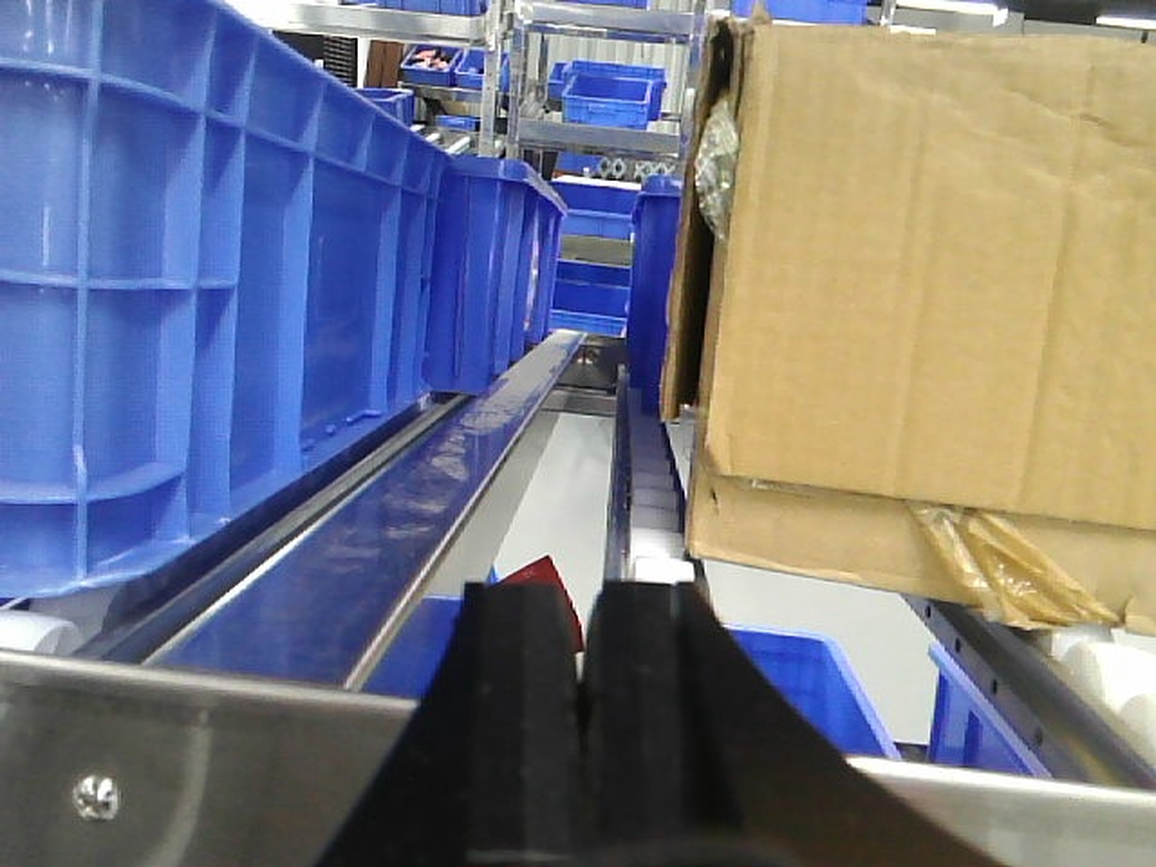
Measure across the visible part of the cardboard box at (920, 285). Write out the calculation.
True size ≈ 19.4 cm
Endpoints: (905, 591), (933, 37)
Apparent size = √((933 - 905)² + (591 - 37)²) = 555 px
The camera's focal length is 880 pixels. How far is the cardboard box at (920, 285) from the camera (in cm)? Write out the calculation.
Distance = focal length · true size / apparent size = 880 · 19.4 / 555 = 30.8 cm
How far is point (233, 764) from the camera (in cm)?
18.6
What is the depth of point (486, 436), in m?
0.43
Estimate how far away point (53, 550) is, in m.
0.23
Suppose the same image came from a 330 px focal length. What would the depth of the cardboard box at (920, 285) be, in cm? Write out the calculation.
Distance = focal length · true size / apparent size = 330 · 19.4 / 555 = 11.5 cm
